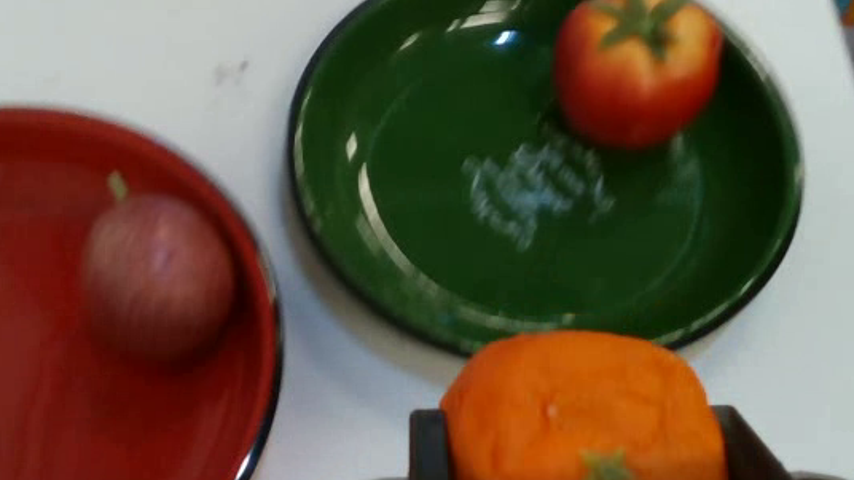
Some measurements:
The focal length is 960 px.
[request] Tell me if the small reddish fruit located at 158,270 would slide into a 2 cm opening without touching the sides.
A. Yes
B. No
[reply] B
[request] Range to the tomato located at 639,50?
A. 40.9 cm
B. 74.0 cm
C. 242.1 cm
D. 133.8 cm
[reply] A
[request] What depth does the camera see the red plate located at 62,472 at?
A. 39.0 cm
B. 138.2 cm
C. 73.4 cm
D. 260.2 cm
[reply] A
